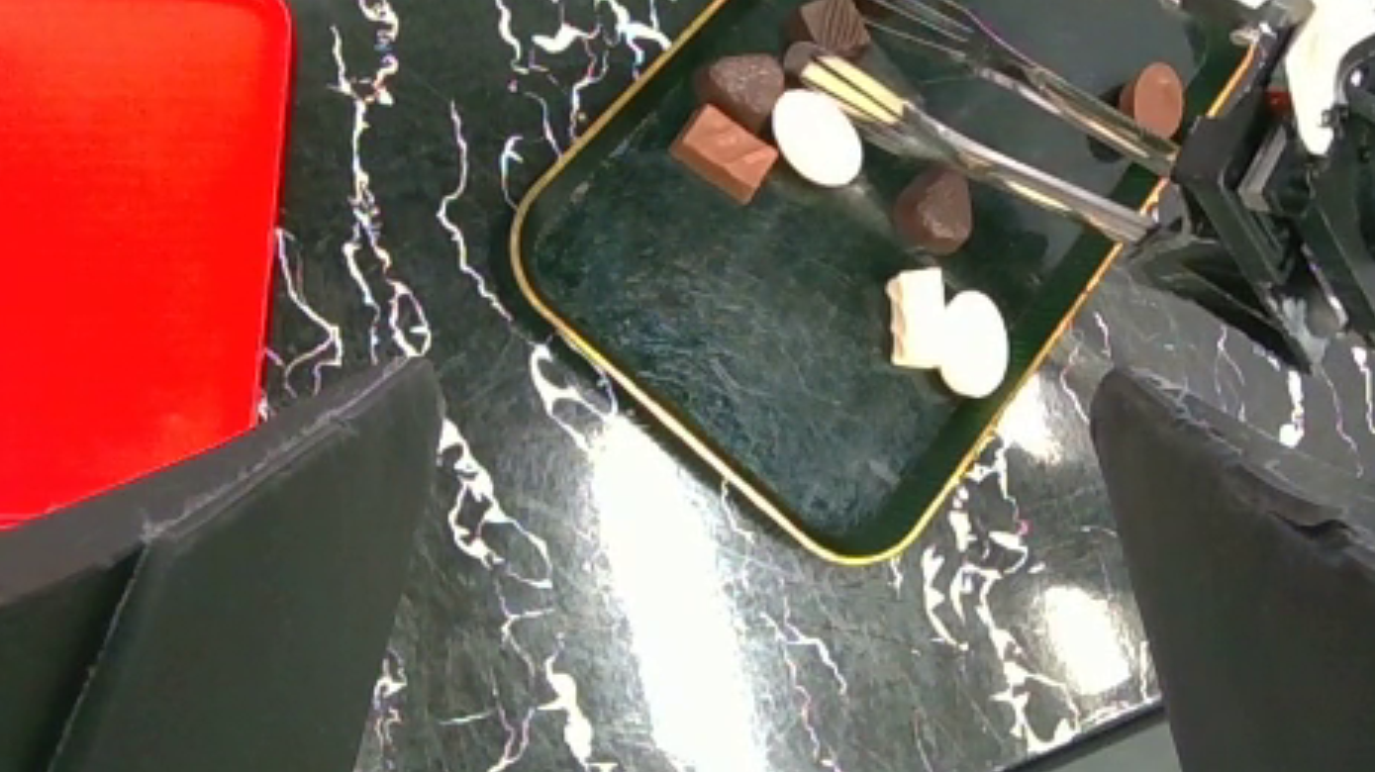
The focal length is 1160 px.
[request] In a mirror-image copy of this photo, is the red lid at (54,117) to the left or right of the round cream-white chocolate at (815,132)?
[reply] right
[request] If the red lid at (54,117) shifted slightly left in the frame, would the horizontal distance between the red lid at (54,117) and the round cream-white chocolate at (815,132) shrink?
[reply] no
